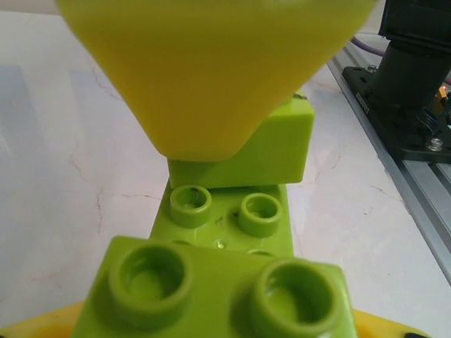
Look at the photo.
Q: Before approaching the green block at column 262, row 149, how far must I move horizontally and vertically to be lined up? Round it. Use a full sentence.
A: To center the green block at column 262, row 149 on the tool axis, the gripper moves 1 cm right and 5 cm up.
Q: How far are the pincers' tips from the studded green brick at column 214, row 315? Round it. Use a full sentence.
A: The Euclidean distance from the gripper fingertips to the studded green brick at column 214, row 315 is 5 cm.
